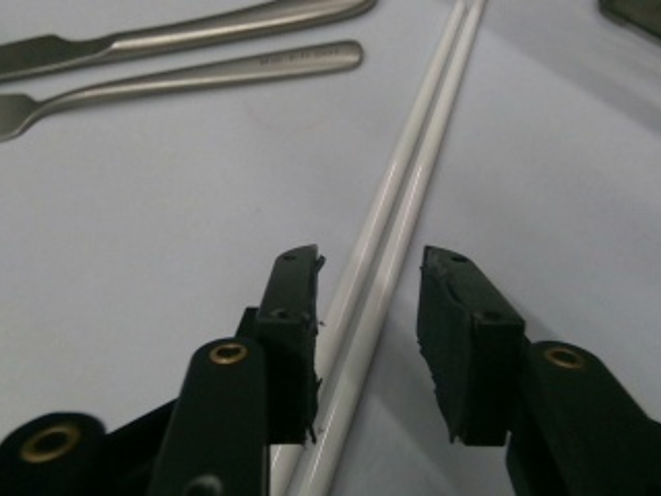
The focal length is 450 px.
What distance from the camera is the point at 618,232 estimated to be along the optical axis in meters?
0.130

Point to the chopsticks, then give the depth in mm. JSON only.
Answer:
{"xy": [383, 257], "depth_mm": 136}

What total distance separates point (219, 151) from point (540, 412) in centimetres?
13.2

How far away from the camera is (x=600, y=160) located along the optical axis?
0.457 ft

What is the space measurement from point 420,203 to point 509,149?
3.4 cm

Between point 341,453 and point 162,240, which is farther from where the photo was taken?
point 162,240

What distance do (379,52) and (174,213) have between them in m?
0.095

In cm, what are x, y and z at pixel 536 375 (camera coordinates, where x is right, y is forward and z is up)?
(2.9, 6.4, -1.8)

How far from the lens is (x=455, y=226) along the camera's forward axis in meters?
0.137

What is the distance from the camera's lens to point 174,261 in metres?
0.145

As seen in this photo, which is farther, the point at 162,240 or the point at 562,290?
the point at 162,240

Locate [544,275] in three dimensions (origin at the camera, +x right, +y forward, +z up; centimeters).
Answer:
(6.0, 12.8, -0.8)

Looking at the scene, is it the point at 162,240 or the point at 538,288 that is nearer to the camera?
the point at 538,288

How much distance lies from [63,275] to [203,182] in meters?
0.056

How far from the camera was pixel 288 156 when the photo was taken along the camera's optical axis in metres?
0.154

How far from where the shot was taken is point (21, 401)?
13.3 centimetres

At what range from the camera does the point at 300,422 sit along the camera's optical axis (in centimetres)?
7.5

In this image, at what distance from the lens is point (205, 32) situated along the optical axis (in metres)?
0.177
